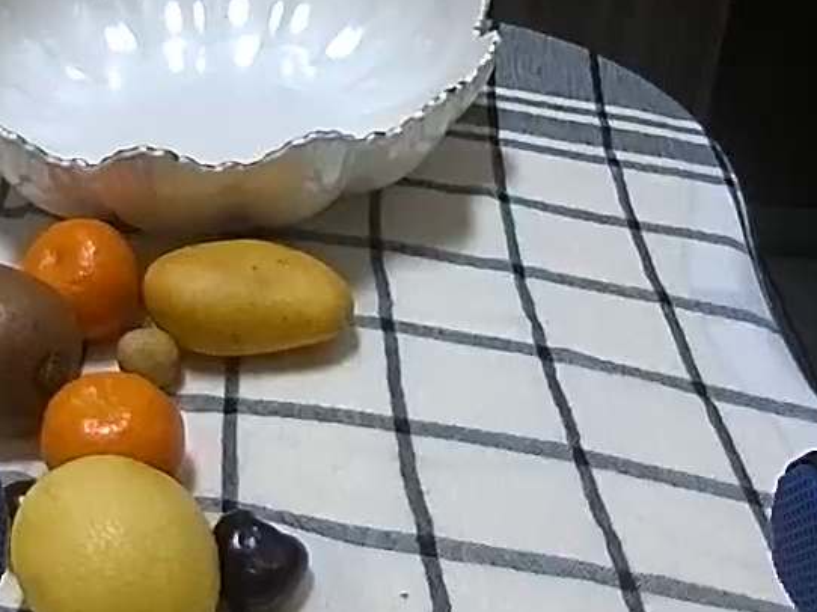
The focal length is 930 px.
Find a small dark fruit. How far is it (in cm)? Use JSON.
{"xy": [261, 555], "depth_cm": 24.3}
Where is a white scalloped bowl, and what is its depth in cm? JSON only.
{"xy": [235, 79], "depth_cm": 52.0}
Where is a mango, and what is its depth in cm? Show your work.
Pixel: (226, 296)
Opposite edges: (145, 298), (351, 298)
Size in the image = 351 - 145 = 206 px
Actual size ≈ 7.6 cm
Depth = focal length × actual size / size in the image = 930 × 7.6 / 206 = 34.3 cm
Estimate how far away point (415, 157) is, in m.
0.39
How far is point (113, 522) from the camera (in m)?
0.22
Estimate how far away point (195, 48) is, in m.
0.54
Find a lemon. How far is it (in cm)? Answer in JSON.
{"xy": [118, 569], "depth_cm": 20.7}
